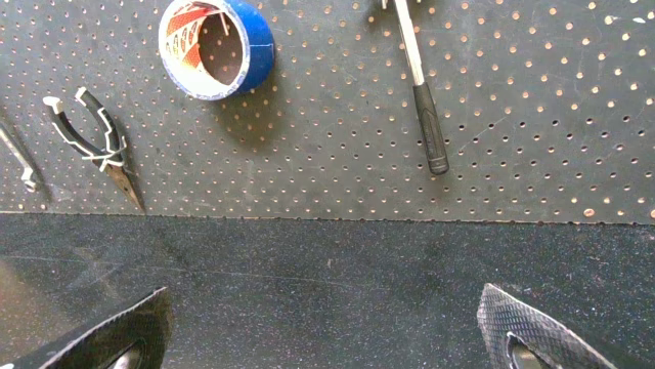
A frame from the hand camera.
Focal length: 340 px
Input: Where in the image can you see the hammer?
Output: (422, 86)
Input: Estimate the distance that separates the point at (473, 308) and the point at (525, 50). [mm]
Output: 213 mm
